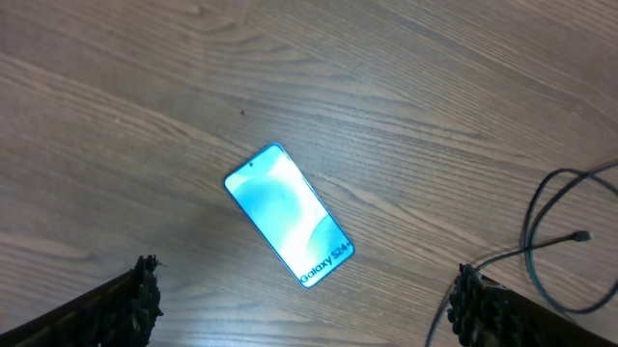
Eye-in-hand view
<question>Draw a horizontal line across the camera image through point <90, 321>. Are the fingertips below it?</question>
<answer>No.</answer>
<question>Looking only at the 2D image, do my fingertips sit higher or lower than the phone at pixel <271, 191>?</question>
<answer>Lower.</answer>
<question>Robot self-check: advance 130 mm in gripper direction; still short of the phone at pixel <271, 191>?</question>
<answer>Yes.</answer>
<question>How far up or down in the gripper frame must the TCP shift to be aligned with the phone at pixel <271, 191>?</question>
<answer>97 mm down.</answer>
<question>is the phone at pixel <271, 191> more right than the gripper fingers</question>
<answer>No.</answer>
